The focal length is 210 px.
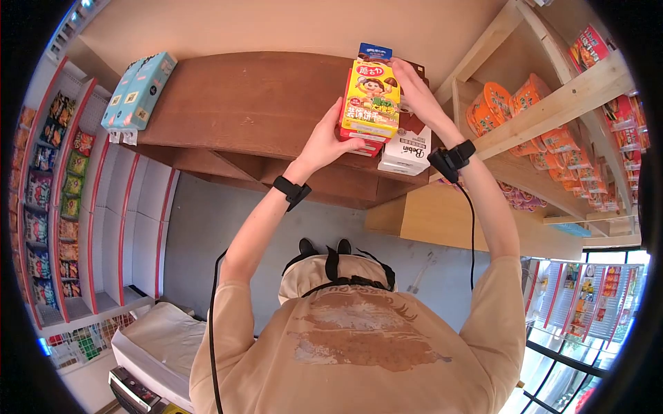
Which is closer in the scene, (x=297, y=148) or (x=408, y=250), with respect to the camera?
(x=297, y=148)

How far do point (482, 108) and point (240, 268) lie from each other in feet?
1.97

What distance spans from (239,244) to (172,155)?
102.4 cm

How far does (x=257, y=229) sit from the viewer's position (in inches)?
13.85

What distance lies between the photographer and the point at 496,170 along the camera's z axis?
458 mm

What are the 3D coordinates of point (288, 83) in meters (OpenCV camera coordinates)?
(-0.119, -0.326, 0.519)

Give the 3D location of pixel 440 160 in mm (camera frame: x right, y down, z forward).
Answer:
(194, -72, 340)

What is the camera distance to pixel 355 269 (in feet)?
1.65

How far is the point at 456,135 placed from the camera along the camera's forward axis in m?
0.29

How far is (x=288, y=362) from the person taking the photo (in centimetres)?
19.1

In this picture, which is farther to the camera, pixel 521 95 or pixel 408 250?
pixel 408 250

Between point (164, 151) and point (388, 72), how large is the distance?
1253mm

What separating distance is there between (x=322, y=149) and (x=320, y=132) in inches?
1.32

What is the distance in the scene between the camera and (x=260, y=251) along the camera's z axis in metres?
0.36

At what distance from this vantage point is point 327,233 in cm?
143.0

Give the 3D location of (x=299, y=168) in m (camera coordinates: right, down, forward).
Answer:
(-0.058, -0.059, 0.384)

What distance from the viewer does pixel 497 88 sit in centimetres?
34.0

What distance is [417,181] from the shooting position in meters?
0.50

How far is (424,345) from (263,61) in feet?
2.57

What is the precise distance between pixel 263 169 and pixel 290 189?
65.2cm
